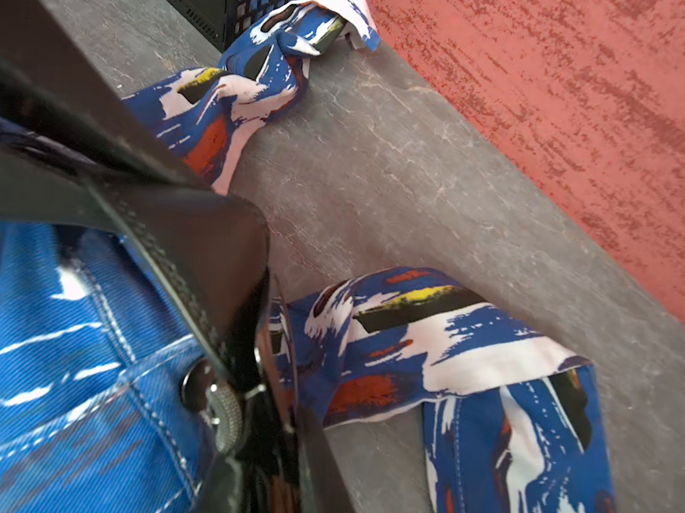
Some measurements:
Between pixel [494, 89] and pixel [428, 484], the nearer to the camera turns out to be pixel [428, 484].
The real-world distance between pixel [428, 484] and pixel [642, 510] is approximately 20.6cm.
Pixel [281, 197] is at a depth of 38.3cm.
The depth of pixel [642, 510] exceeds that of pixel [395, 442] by 6.3cm.
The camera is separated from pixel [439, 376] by 33.3cm.
